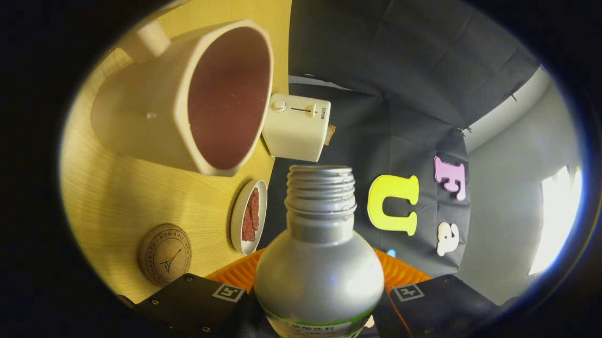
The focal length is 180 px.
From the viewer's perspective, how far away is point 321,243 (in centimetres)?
7.3

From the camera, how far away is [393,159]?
81.3 centimetres

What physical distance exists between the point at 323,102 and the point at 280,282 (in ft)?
1.574

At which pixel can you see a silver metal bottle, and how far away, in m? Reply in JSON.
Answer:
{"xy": [320, 268], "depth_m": 0.064}

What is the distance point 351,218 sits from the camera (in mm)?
79

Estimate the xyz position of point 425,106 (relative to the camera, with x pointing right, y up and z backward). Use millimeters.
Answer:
(837, 516, -930)

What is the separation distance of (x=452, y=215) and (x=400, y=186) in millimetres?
509

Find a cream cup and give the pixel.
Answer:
(181, 105)

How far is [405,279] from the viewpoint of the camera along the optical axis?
6.9cm

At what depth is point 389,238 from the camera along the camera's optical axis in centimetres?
67.7

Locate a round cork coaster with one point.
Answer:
(164, 255)

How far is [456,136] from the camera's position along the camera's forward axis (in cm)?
99.1

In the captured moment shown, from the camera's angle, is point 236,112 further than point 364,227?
No

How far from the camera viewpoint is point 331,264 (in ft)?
0.214

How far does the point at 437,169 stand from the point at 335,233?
111.2cm

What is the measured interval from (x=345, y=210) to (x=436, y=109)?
137.4 cm

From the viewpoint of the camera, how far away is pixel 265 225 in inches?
25.79

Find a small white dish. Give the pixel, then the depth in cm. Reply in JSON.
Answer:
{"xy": [248, 216], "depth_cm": 38.7}

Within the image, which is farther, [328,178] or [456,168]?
[456,168]

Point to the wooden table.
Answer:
(121,203)

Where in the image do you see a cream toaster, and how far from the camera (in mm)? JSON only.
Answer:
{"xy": [295, 127], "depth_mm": 402}

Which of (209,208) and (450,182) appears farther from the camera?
(450,182)

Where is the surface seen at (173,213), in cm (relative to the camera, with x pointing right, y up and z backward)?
(-15.1, -5.6, -16.3)
